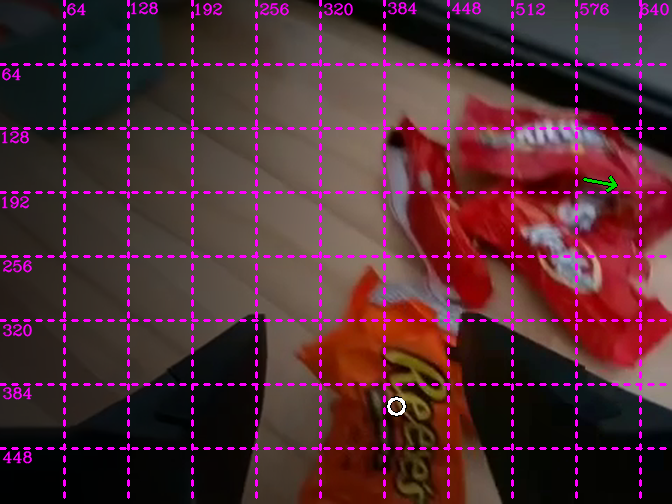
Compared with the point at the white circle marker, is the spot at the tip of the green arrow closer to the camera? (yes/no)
No.
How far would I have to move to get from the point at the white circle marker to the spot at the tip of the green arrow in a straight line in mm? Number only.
134
